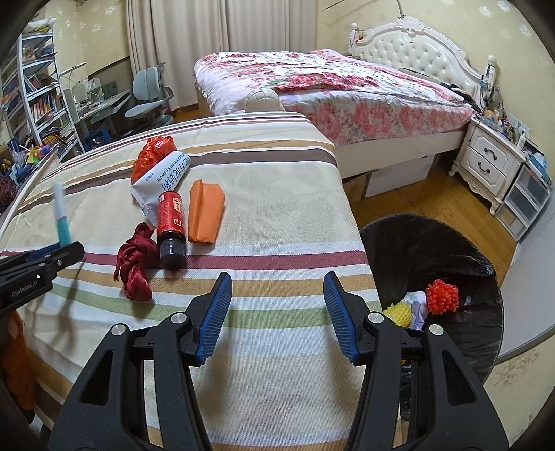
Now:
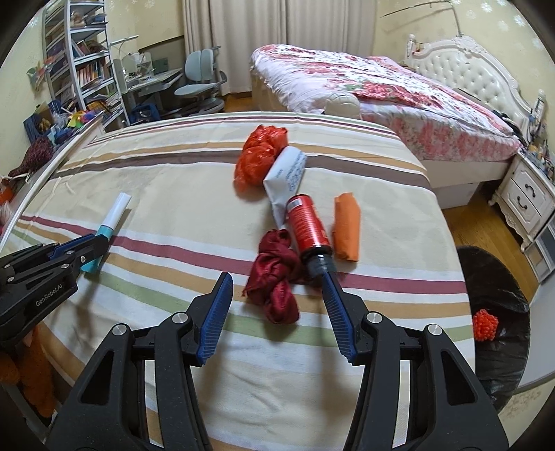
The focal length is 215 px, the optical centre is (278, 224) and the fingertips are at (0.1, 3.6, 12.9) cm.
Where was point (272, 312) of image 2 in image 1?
[127, 292]
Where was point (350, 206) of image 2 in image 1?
[202, 192]
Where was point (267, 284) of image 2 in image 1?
[122, 268]
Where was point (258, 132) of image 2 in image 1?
[147, 145]
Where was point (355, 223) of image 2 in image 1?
[211, 207]
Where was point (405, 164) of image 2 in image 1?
[304, 143]
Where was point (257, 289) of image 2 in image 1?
[119, 274]
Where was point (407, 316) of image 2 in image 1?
[269, 295]
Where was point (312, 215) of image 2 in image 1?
[169, 207]
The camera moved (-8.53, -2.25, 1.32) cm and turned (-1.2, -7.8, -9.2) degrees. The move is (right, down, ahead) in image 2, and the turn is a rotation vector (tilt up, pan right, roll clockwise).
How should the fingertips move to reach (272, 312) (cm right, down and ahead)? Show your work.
Match in image 1: (127, 292)
Lens distortion: too large to triangulate
Depth ≈ 11.0 cm
Right of the camera ≈ -0.3 cm
Down from the camera ≈ 4.8 cm
Offset = (right, down, depth) - fingertips = (-0.3, 4.8, 11.0) - (0.1, 3.6, 12.9) = (-0.4, 1.2, -1.9) cm
Between the fingers? yes
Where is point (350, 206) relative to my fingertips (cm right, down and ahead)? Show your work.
Match in image 1: (202, 192)
Lens distortion: too large to triangulate
Depth ≈ 14.6 cm
Right of the camera ≈ 5.1 cm
Down from the camera ≈ -1.2 cm
Offset = (right, down, depth) - fingertips = (5.1, -1.2, 14.6) - (0.1, 3.6, 12.9) = (5.0, -4.8, 1.7) cm
Between the fingers? no
